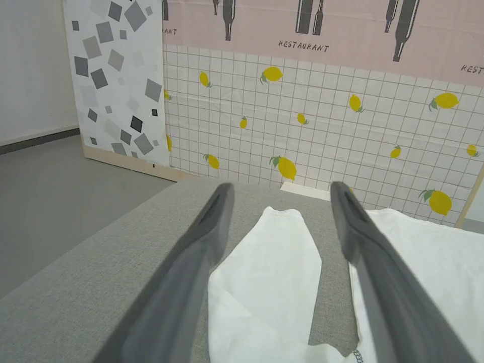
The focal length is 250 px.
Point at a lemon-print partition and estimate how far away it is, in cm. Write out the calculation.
Location: (334, 126)
Opposite edges: (317, 187), (338, 66)
Apparent size = √((338 - 317)² + (187 - 66)²) = 123 px
True size ≈ 46.9 cm
Distance = focal length × true size / apparent size = 250 × 46.9 / 123 = 95.3 cm
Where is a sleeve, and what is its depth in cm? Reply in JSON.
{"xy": [263, 273], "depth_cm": 30.0}
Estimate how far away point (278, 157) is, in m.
1.049
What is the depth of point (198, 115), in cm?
108.0
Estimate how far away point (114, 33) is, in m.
1.037
